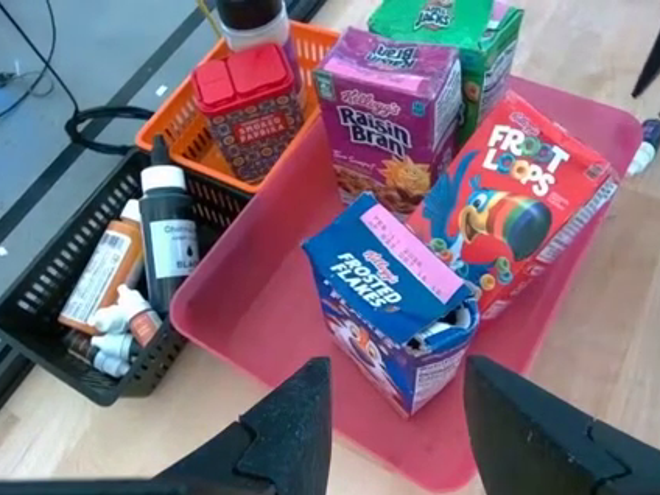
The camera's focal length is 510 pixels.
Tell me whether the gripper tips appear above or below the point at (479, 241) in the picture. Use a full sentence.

The gripper tips appear below the point at (479, 241) in the picture.

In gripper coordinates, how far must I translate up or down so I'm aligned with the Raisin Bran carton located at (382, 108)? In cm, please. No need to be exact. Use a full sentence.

The gripper's vertical error to the Raisin Bran carton located at (382, 108), expressed in its own frame, is 5 cm up.

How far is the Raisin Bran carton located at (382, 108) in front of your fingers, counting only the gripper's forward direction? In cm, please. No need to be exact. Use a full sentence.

Counting only the direction the gripper points, the Raisin Bran carton located at (382, 108) is ahead of the jaw tips by 19 cm.

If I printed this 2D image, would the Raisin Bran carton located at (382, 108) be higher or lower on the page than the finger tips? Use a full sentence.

In the 2D image, the Raisin Bran carton located at (382, 108) appears higher than the finger tips.

